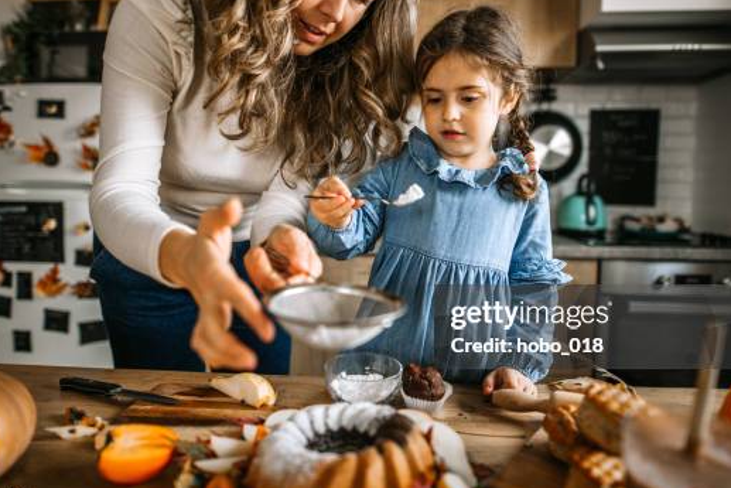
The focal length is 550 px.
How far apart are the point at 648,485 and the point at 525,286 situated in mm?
730

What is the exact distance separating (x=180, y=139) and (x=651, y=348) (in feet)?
3.87

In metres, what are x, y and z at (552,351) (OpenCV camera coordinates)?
(0.34, 0.20, 1.02)

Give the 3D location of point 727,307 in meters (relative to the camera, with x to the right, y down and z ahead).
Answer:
(0.77, 0.13, 1.18)

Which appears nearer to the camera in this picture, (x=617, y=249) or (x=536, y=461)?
(x=536, y=461)

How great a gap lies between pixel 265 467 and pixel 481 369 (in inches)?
21.3

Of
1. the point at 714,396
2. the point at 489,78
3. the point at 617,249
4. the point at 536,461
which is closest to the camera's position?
the point at 536,461

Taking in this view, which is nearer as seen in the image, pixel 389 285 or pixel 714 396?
pixel 714 396

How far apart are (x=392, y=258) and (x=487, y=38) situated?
558mm

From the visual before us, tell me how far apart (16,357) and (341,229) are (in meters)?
2.51

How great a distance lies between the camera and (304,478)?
622mm

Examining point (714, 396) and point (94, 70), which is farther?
point (94, 70)

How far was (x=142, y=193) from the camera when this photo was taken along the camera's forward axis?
91 centimetres

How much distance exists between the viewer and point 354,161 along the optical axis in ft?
4.46

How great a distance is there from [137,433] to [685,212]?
10.5ft

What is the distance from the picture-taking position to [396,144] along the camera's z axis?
1390 millimetres

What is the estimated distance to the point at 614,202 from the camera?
3129mm

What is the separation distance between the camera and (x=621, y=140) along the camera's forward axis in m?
3.07

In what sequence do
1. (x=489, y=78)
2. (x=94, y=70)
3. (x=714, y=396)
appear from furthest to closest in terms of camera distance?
(x=94, y=70)
(x=489, y=78)
(x=714, y=396)

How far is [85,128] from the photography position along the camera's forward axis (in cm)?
266

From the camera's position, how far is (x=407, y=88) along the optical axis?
4.50 ft

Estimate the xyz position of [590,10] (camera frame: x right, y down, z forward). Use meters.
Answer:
(1.05, -1.09, 2.57)

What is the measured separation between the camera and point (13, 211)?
2735 mm
